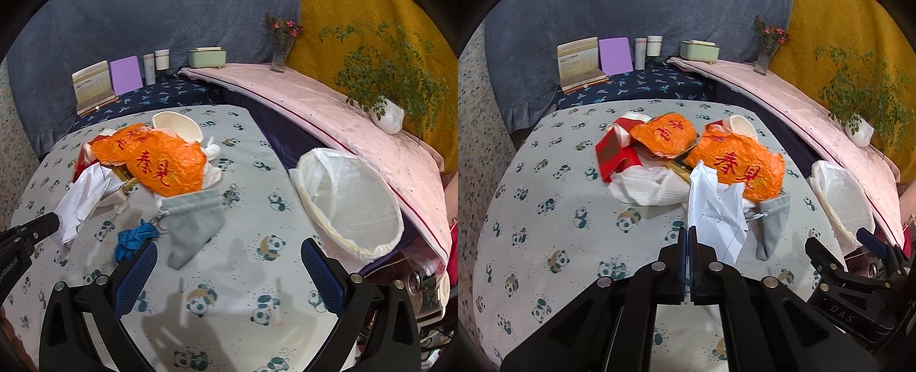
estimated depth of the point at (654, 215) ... 23 centimetres
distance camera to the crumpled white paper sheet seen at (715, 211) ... 14 centimetres
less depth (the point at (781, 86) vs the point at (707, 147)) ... the point at (707, 147)
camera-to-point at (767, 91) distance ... 63 centimetres
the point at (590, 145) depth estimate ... 31 centimetres
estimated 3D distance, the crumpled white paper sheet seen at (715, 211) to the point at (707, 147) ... 13 centimetres
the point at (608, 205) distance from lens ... 23 centimetres
